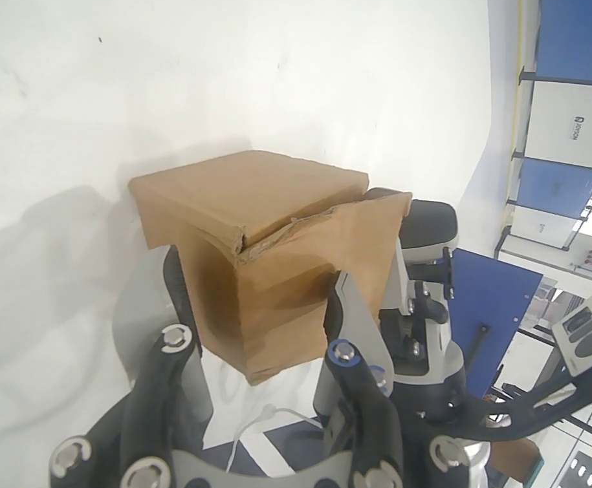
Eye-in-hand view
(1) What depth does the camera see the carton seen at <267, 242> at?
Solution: From the viewpoint of this photo, the carton seen at <267, 242> is 108 mm away.
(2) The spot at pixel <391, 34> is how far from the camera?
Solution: The z-distance from the camera to the spot at pixel <391, 34> is 280 mm.
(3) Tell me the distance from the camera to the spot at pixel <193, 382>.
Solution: As far as I can tell, the spot at pixel <193, 382> is 84 mm from the camera.
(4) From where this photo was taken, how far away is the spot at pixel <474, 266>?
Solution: The spot at pixel <474, 266> sits 657 mm from the camera.
